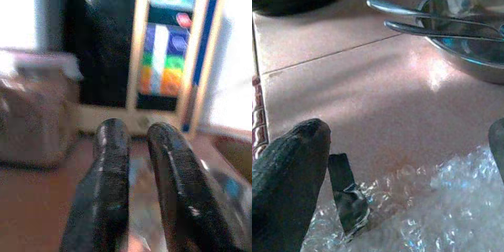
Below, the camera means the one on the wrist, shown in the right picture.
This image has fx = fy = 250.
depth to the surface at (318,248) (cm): 12
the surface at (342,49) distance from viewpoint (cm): 26
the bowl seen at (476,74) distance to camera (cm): 19
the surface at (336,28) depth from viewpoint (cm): 30
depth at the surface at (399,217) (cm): 12
